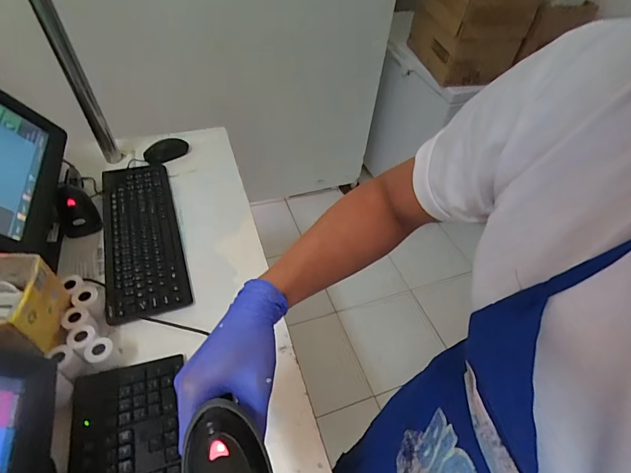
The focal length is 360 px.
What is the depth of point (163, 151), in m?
0.899
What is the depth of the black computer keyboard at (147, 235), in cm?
73.1
